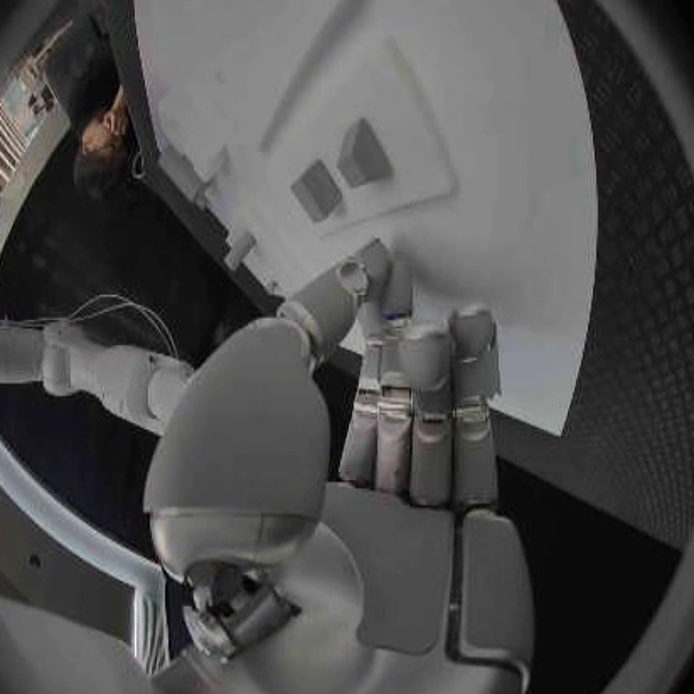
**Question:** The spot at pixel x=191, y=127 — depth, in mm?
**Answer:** 130 mm

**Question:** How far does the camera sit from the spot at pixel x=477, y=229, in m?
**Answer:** 0.086 m

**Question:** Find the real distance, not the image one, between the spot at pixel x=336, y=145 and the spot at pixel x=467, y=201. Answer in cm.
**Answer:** 6.1 cm

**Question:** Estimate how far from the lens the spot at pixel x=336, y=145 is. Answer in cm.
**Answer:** 9.0 cm

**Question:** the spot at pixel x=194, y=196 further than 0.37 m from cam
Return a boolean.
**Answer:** false

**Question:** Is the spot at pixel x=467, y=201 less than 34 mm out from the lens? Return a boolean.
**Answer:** false

